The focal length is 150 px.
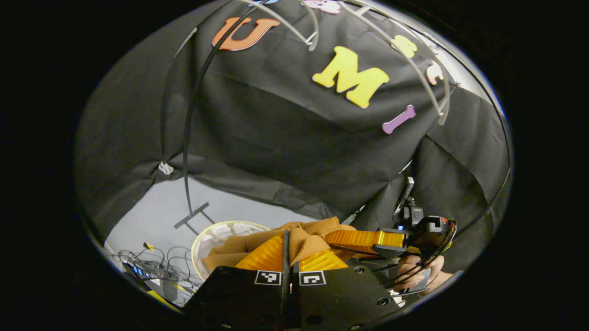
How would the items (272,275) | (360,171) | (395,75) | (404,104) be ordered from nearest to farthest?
(272,275), (395,75), (404,104), (360,171)

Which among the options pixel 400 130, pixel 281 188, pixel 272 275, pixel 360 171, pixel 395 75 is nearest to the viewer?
pixel 272 275

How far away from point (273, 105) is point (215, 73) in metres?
0.372

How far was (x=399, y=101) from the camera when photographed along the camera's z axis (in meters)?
0.540

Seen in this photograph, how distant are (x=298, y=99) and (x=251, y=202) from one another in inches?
35.69

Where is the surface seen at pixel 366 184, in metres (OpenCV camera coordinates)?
(0.500, 0.131, 0.926)

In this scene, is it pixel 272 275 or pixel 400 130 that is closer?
pixel 272 275

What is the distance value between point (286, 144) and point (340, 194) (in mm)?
574

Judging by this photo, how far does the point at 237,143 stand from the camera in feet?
2.600

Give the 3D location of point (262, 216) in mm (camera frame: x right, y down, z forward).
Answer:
(-238, 416, 1026)

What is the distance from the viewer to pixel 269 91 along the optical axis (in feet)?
1.917

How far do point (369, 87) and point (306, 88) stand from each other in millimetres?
304

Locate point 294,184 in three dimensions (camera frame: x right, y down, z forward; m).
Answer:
(0.001, 0.136, 1.022)

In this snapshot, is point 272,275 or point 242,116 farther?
point 242,116

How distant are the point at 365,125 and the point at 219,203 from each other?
3.667ft

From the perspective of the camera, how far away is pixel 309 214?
3.741ft

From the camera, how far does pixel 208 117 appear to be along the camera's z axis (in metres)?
0.660

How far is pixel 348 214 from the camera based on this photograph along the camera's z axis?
1.093m

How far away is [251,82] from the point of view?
21.69 inches

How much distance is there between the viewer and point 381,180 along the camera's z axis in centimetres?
87.8

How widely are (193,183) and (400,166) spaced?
5.026 feet

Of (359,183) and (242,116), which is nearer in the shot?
(242,116)

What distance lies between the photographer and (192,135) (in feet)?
2.376
